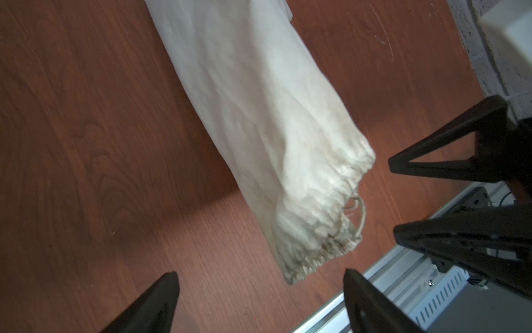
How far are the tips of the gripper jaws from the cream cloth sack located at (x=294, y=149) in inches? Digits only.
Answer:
2.6
